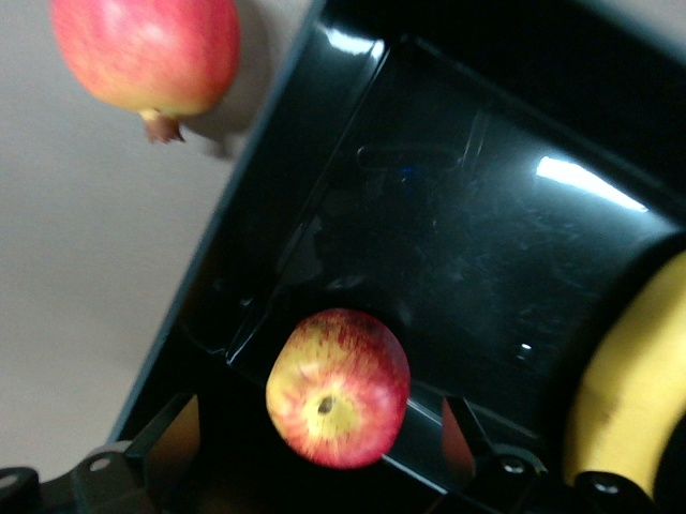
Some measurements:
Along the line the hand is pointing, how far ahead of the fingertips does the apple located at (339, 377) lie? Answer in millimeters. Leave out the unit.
21

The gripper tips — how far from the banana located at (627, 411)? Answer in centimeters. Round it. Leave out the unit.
15

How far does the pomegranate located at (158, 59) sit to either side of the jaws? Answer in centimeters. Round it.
left by 7

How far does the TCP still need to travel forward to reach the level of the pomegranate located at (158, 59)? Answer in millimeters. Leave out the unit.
15

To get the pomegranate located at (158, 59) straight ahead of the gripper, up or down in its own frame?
up

